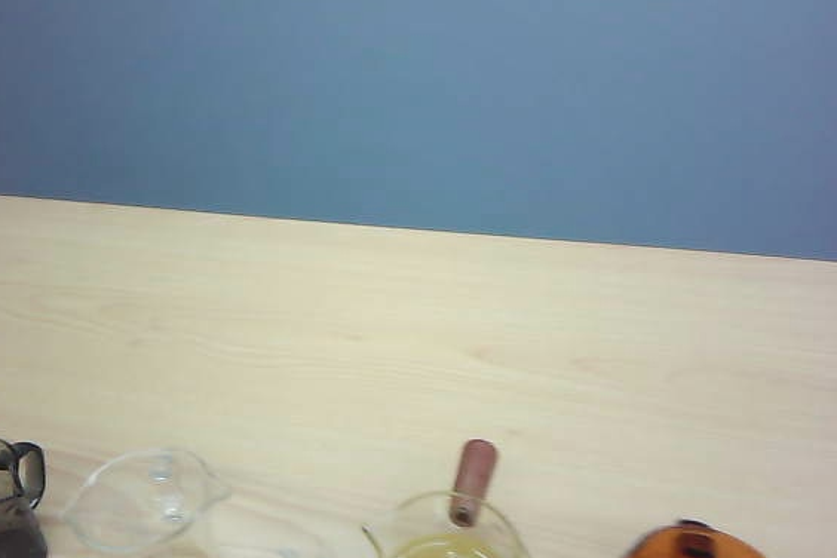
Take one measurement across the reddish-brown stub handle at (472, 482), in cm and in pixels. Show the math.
Actual size ~ 1.7 cm
Endpoints: (454, 478), (489, 486)
Size in pixels = sqrt((489 - 454)**2 + (486 - 478)**2) = 36 px
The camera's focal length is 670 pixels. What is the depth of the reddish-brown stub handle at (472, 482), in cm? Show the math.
Depth = focal length * actual size / size in pixels = 670 * 1.7 / 36 = 31.6 cm
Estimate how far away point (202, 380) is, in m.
0.468
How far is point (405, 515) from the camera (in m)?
0.341
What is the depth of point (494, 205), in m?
0.626
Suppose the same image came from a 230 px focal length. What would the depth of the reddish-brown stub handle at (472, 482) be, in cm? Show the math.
Depth = focal length * actual size / size in pixels = 230 * 1.7 / 36 = 10.9 cm
